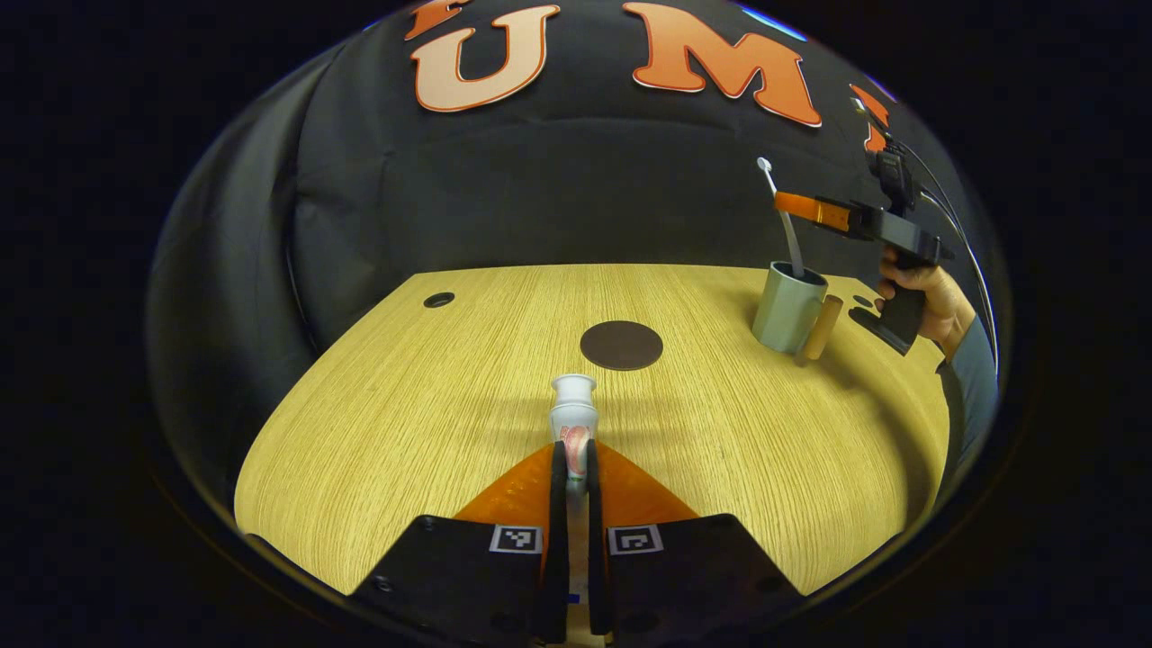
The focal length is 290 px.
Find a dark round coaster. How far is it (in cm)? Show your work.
Position in the image: (621, 346)
Opposite edges: (580, 346), (662, 346)
Size in pixels = 662 − 580 = 82 px
True size ≈ 10.3 cm
Depth = focal length × true size ÷ size in pixels = 290 × 10.3 ÷ 82 = 36.4 cm
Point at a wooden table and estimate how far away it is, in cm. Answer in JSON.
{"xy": [404, 405], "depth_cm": 27.1}
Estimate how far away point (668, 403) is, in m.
0.270
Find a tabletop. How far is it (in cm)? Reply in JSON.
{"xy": [440, 300], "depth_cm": 48.1}
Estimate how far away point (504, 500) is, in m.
0.088
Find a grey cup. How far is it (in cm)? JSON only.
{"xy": [789, 308], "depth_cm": 28.1}
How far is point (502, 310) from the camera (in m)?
0.436
